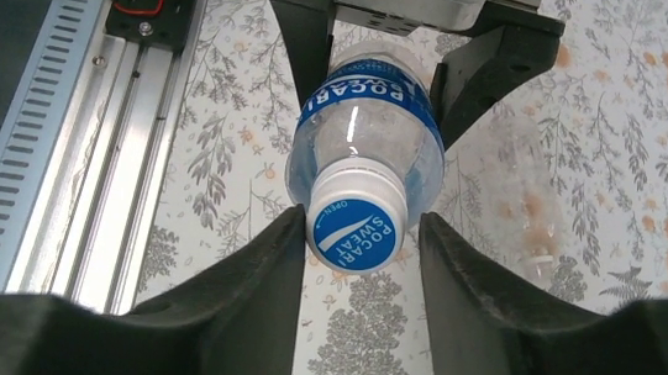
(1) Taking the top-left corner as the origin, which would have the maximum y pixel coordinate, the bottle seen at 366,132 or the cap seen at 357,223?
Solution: the cap
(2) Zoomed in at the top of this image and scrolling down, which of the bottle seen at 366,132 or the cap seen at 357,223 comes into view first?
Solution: the bottle
